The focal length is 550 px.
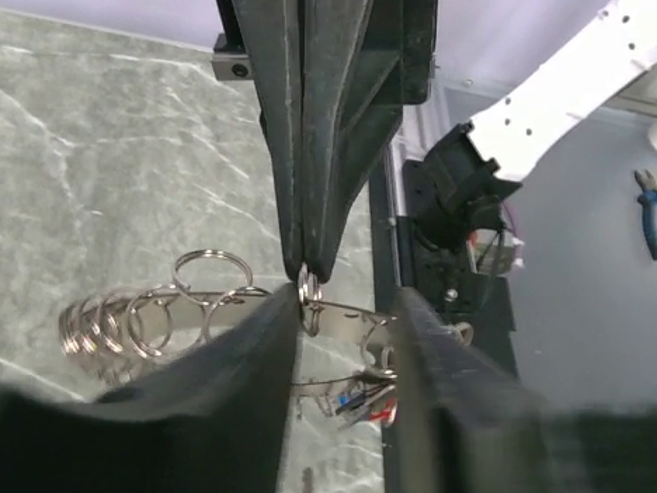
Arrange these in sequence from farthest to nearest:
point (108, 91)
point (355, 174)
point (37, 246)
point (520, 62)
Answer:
point (520, 62)
point (108, 91)
point (37, 246)
point (355, 174)

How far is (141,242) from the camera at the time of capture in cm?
54.1

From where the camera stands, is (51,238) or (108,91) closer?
(51,238)

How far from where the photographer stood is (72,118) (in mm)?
597

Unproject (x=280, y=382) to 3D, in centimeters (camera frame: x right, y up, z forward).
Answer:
(-0.9, -2.6, 10.8)

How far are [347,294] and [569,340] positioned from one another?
255 millimetres

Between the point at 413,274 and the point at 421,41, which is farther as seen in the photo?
the point at 413,274

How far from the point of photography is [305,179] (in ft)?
0.468

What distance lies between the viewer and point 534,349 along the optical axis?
578mm

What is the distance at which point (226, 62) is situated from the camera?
0.644 ft

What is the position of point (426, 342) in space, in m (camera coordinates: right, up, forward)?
(0.018, -0.018, 0.101)

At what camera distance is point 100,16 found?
70.9 centimetres

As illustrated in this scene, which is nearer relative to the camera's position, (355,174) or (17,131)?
(355,174)

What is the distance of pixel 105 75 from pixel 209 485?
662 mm

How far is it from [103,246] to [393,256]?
0.289m

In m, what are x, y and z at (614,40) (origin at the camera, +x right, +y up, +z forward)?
(0.226, 0.163, 0.413)

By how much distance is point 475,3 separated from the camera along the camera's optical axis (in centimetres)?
70.1

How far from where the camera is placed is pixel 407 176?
65.4 cm

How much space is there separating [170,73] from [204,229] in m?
0.222

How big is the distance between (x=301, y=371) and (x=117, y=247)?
0.209m

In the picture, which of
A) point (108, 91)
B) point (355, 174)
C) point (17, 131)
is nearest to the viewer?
point (355, 174)

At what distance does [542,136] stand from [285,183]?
38.8cm

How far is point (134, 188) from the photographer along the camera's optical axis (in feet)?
1.869
